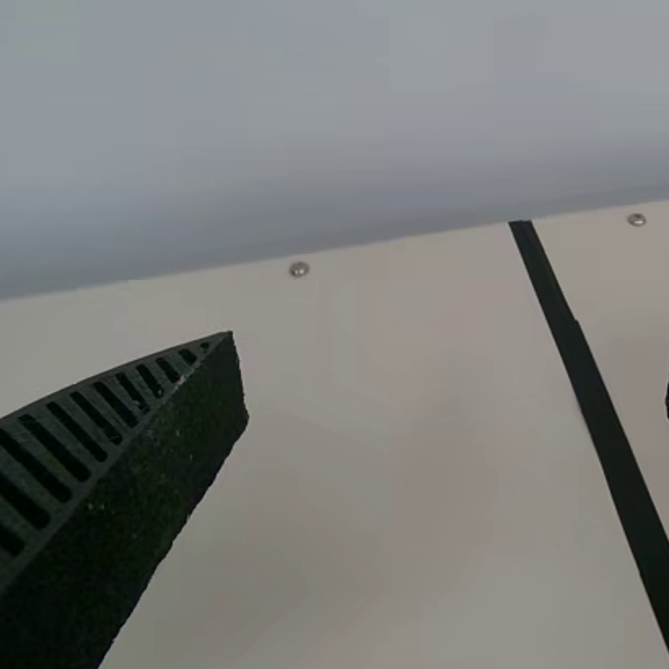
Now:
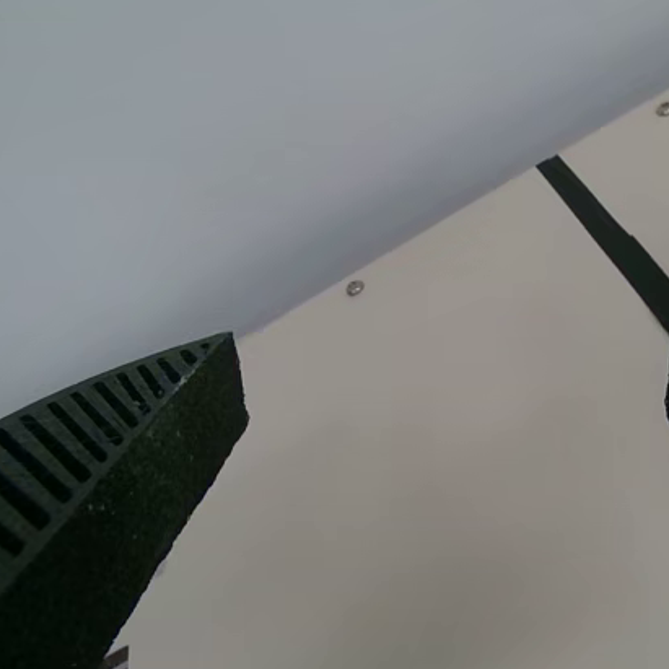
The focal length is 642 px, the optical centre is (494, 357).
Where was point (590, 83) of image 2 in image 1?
[577, 169]
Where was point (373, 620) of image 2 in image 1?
[221, 603]
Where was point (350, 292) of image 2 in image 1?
[293, 272]
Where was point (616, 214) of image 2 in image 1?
[567, 294]
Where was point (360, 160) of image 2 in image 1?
[348, 152]
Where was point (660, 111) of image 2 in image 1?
[630, 219]
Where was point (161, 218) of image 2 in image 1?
[126, 127]
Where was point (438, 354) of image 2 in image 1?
[365, 362]
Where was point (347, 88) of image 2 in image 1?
[364, 83]
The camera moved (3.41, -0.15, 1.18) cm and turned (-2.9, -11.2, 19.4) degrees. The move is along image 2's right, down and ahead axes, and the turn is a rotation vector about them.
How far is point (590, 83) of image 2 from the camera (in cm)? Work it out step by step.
Same point in image 1: (577, 169)
Lens distortion: small
Corrected for the turn = (577, 169) rotated by (2.9, 11.2, -19.4) degrees = (632, 87)
Parallax in x = 632 - 590 = 42 px
Pixels from centre = 632 - 494 = 138 px
Depth = (focal length * move right - pixels from centre * move ahead) / parallax = (642 * 3.41 - 138 * 1.18) / 42 = (2189.22 - 162.84) / 42 = 2026.38 / 42 = 48.2 cm
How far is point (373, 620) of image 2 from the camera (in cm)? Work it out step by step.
Same point in image 1: (221, 603)
Lens distortion: small
Corrected for the turn = (221, 603) rotated by (2.9, 11.2, -19.4) degrees = (444, 607)
Parallax in x = 444 - 373 = 71 px
Pixels from centre = 444 - 494 = -50 px
Depth = (focal length * move right - pixels from centre * move ahead) / parallax = (642 * 3.41 - (-50) * 1.18) / 71 = (2189.22 - (-59)) / 71 = 2248.22 / 71 = 31.7 cm
